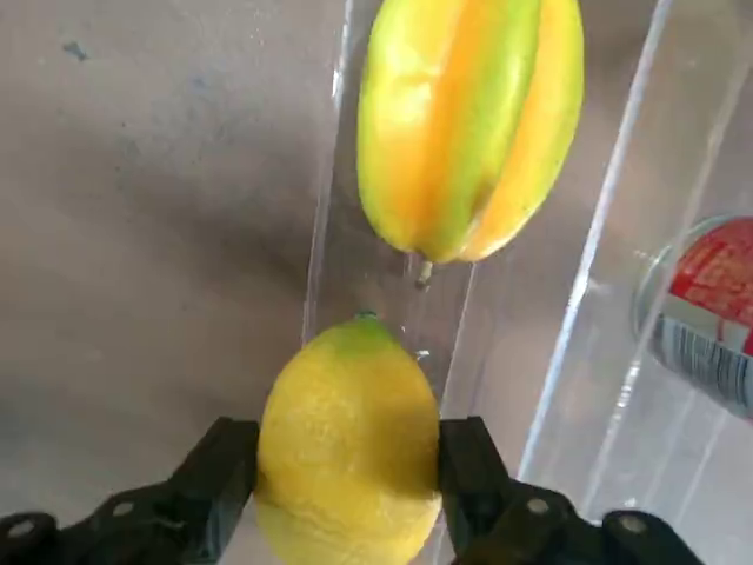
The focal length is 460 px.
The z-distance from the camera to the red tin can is 11.3 cm.
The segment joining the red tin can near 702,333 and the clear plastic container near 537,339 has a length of 11.5 cm.
